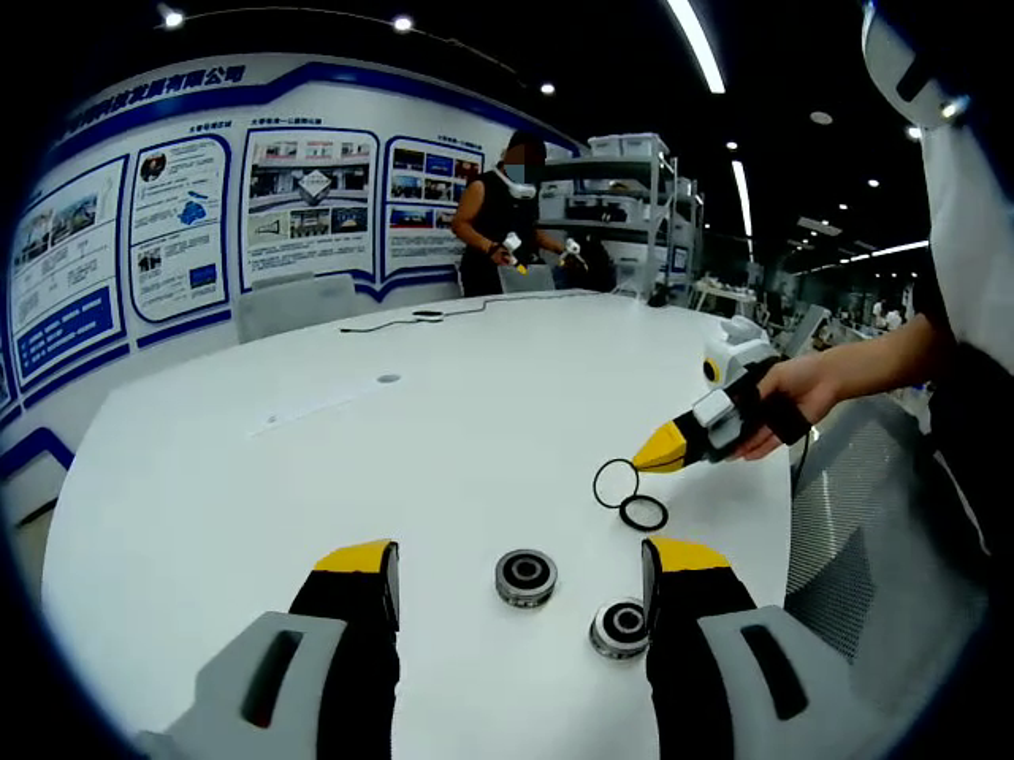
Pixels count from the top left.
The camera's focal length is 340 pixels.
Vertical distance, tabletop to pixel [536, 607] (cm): 0
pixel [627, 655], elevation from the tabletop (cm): 0
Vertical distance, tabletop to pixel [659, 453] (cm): 7
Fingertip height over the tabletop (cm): 11
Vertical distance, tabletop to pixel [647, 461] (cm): 6
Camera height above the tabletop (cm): 21
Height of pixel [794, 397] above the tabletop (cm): 12
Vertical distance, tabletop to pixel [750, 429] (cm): 9
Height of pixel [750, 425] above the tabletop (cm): 10
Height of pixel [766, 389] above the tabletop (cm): 13
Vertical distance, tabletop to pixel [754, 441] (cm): 8
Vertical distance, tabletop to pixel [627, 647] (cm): 2
